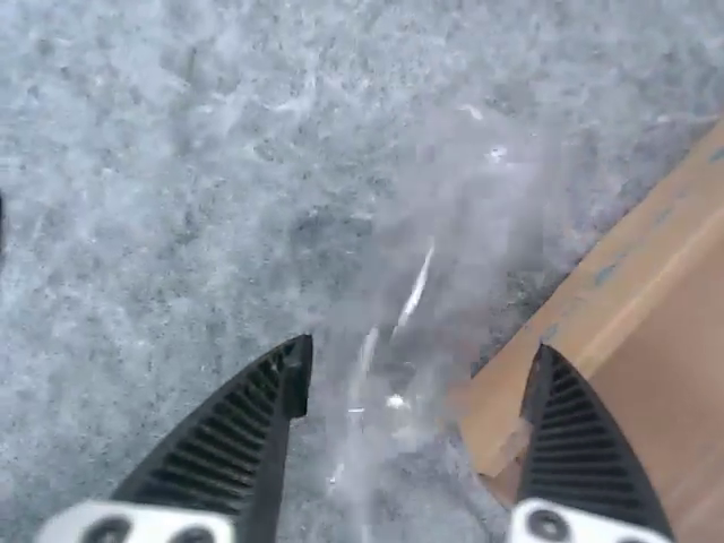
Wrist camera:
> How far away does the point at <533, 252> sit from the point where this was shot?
0.180 meters.
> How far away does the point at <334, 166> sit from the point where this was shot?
0.179 meters.
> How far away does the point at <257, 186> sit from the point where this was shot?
0.180 meters.
